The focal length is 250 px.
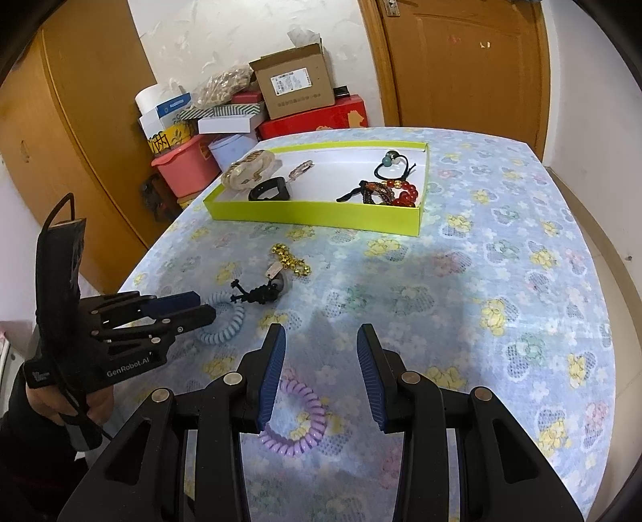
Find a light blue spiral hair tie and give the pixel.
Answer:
(224, 321)

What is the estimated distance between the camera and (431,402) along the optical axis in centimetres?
6.3

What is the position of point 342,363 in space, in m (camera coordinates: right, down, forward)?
(0.015, 0.063, 0.157)

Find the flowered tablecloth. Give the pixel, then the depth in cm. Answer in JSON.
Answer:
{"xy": [502, 281], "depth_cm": 16.0}

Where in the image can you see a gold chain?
[289, 256]

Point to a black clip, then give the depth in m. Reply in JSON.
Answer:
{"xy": [260, 294], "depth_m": 0.197}

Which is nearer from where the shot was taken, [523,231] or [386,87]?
[523,231]

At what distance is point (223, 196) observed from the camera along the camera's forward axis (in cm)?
33.6

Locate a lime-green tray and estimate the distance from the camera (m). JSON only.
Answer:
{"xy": [321, 210], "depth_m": 0.235}

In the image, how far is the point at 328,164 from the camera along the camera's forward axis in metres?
0.346

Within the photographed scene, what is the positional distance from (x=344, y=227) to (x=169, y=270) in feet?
0.741

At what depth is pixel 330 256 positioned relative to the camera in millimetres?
223

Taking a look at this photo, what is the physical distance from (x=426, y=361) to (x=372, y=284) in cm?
7.5

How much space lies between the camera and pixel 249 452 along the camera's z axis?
4.93 inches

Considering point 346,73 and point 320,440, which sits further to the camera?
point 346,73

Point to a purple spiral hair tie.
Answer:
[296,417]

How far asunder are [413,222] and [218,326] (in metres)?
0.194

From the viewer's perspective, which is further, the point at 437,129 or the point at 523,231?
the point at 437,129

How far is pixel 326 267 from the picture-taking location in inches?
8.49

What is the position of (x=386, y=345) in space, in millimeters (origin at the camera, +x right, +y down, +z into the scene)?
(45, 51, 157)

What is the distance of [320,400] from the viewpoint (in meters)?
0.144

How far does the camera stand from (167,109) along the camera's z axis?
67.1 centimetres
